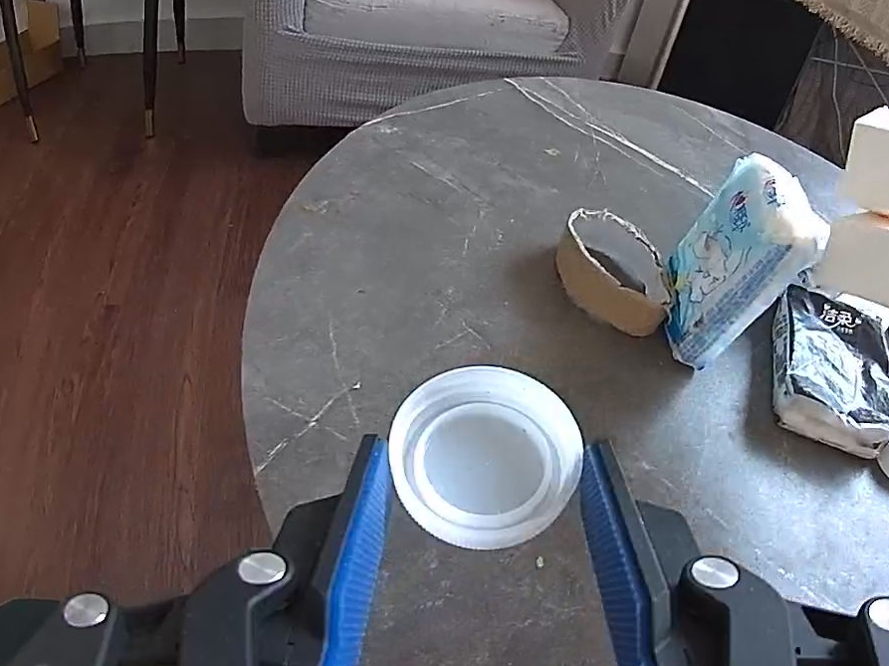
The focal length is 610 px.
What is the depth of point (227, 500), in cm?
65.4
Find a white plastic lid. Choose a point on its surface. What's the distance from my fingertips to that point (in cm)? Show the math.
Where the fingertips would meet: at (483, 459), depth ≈ 13.1 cm
White plastic lid: at (486, 472), depth ≈ 12.2 cm
Ahead = object depth − fingertip depth = 12.2 − 13.1 = -0.9 cm
Right of the fingertips ≈ 0.1 cm
Down from the fingertips ≈ 0.1 cm
Total distance = √(ahead² + right² + down²) = √((-0.9)² + 0.1² + 0.1²) = 0.9 cm
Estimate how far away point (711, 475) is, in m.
0.195
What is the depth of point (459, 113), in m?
0.337
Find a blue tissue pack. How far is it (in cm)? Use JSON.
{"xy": [740, 258], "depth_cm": 20.1}
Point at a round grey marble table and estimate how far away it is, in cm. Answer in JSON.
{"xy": [451, 198], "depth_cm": 27.7}
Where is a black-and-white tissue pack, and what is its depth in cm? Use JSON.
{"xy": [829, 372], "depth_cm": 21.8}
